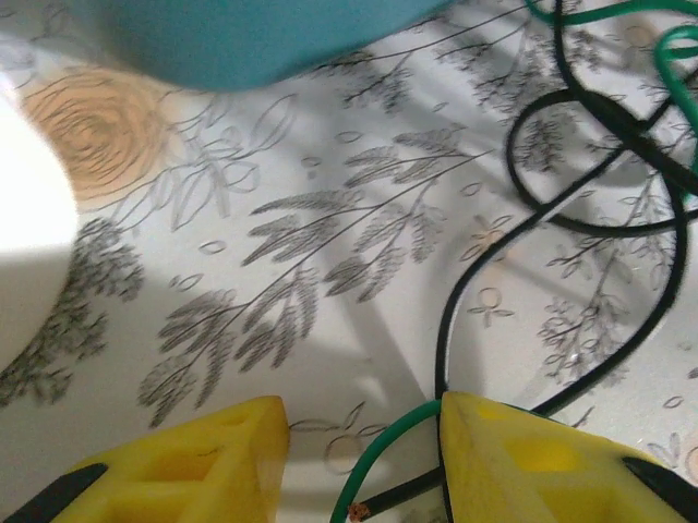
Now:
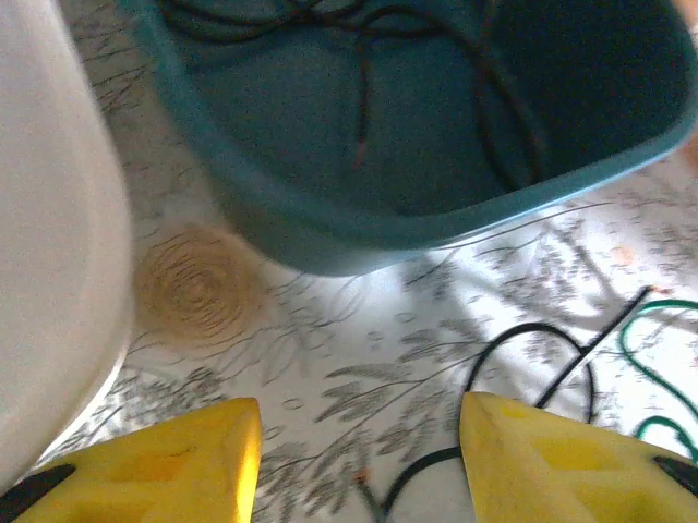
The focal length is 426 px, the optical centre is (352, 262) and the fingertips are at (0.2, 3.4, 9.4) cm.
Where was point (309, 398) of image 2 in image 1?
[232, 239]
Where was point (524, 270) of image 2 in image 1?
[505, 67]
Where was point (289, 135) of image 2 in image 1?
out of view
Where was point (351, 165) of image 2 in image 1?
out of view
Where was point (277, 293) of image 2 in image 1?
[184, 128]
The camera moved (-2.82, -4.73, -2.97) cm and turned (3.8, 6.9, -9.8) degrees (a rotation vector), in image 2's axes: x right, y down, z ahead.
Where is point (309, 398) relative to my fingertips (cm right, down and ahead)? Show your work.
Same point in image 1: (232, 239)
Lens distortion: small
With the camera's turn undone = (232, 239) rotated by (-3.8, -6.9, 9.8) degrees = (179, 241)
Parallax in y = 241 − 398 = -157 px
Pixels from centre = 241 − 262 = -21 px
Depth = (focal length × move down − pixels from centre × move ahead) / parallax = (426 × (-4.73) − (-21) × (-2.97)) / (-157) = (-2014.98 − 62.37) / (-157) = -2077.35 / (-157) = 13.2 cm
Right of the camera = (x − centre x) × depth / focal length = (309 − 352) × 13.2 / 426 = -1.3 cm
Down from the camera = (y − centre y) × depth / focal length = (398 − 262) × 13.2 / 426 = 4.2 cm
From the fingertips = (right, down, depth) − fingertips = (-1.3, 4.2, 13.2) − (0.2, 3.4, 9.4) = (-1.5, 0.8, 3.8) cm
Would the fingertips close on that exact spot? no
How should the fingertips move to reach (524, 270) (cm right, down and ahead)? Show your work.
Same point in image 1: (505, 67)
Lens distortion: small
With the camera's turn undone = (505, 67) rotated by (-3.8, -6.9, 9.8) degrees = (473, 129)
Parallax in y = 129 − 270 = -141 px
Pixels from centre = 129 − 262 = -133 px
Depth = (focal length × move down − pixels from centre × move ahead) / parallax = (426 × (-4.73) − (-133) × (-2.97)) / (-141) = (-2014.98 − 395.01) / (-141) = -2409.99 / (-141) = 17.1 cm
Right of the camera = (x − centre x) × depth / focal length = (524 − 352) × 17.1 / 426 = 6.9 cm
Down from the camera = (y − centre y) × depth / focal length = (270 − 262) × 17.1 / 426 = 0.3 cm
From the fingertips = (right, down, depth) − fingertips = (6.9, 0.3, 17.1) − (0.2, 3.4, 9.4) = (6.7, -3.1, 7.7) cm
Would the fingertips close on that exact spot? no
